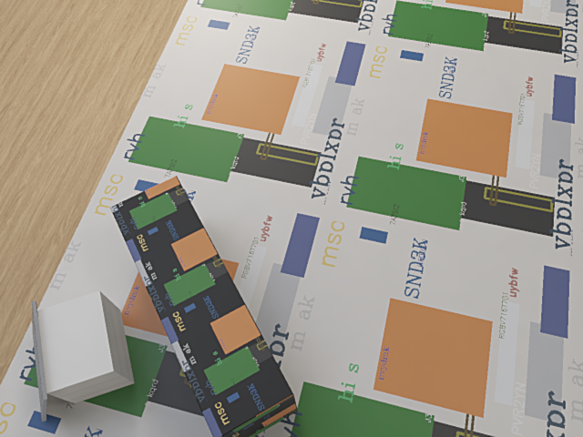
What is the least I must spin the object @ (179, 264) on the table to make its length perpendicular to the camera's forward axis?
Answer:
~61 degrees.
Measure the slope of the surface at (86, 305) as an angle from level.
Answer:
~0 degrees.
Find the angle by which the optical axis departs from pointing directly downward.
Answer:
~27 degrees.
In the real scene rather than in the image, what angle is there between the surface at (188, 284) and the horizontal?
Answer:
~0 degrees.
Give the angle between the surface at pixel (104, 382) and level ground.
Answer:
~90 degrees.
